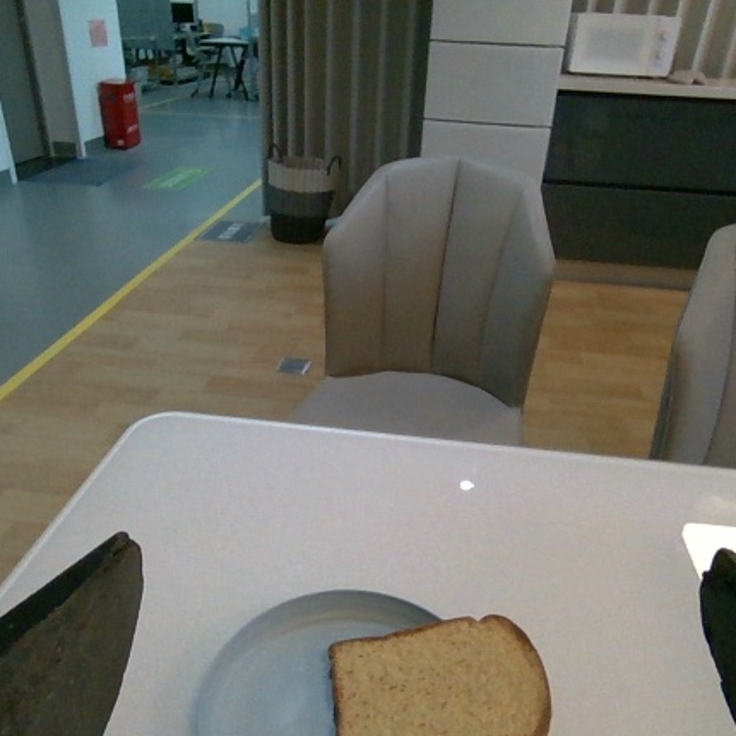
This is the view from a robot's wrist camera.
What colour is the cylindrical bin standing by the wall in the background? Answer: The bin by the wall is red.
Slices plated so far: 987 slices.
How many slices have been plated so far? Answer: So far, 987 slices have been plated.
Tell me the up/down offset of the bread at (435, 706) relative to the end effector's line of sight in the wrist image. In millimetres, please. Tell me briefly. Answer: 315 mm down.
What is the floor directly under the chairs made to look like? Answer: Light wood planks.
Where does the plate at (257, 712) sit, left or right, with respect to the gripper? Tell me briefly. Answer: Should be left.
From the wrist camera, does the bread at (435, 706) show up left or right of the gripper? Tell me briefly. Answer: Right.
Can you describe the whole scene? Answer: A slice of bread rests on a blue-grey plate on a white table, with dark gripper jaws at both sides of the view. Padded grey chairs stand around the table, and behind them are a curtain, a woven basket and a counter with a white microwave. To the left, a grey-blue floor leads back to a work area with tables.
